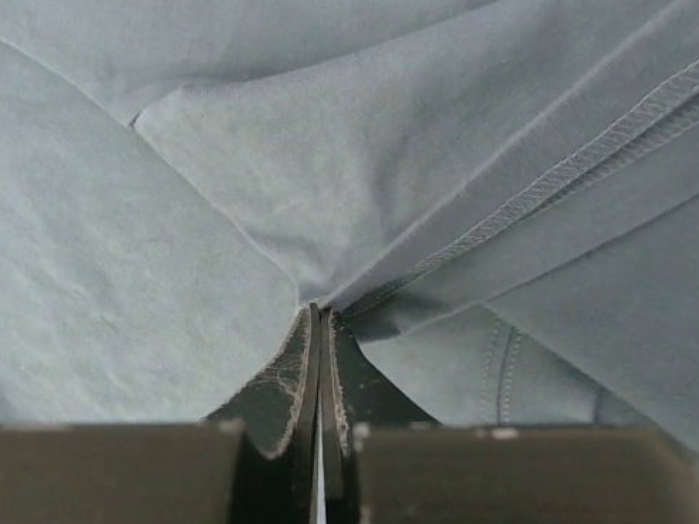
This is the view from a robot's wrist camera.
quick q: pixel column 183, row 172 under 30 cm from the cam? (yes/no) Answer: Yes.
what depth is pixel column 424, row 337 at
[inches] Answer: 6.7 in.
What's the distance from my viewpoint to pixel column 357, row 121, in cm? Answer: 15.1 cm.
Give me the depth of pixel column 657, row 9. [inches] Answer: 4.8 in.
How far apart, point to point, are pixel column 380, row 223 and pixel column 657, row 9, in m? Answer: 0.083 m.
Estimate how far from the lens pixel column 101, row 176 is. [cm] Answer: 20.6 cm.
